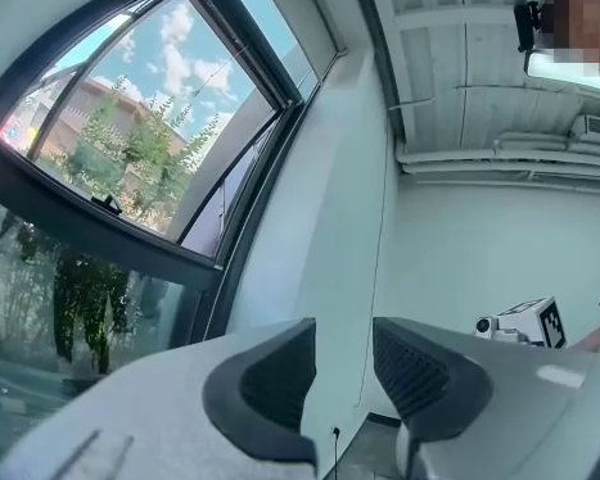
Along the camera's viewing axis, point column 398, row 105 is 4.1 ft out.
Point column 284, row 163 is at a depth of 2.4 ft.
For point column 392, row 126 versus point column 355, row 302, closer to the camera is point column 355, row 302.
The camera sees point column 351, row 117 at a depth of 2.2 ft.
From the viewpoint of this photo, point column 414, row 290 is 5.2 ft away.
